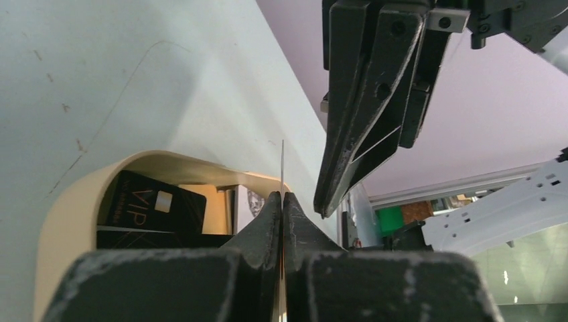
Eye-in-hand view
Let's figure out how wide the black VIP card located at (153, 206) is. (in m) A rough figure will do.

~0.03 m.

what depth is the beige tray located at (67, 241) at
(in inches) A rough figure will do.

~4 in.

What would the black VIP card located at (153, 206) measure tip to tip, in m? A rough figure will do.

~0.05 m.

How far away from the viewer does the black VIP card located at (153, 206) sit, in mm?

~153 mm.

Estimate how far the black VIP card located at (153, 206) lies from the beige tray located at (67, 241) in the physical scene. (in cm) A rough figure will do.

~5 cm.

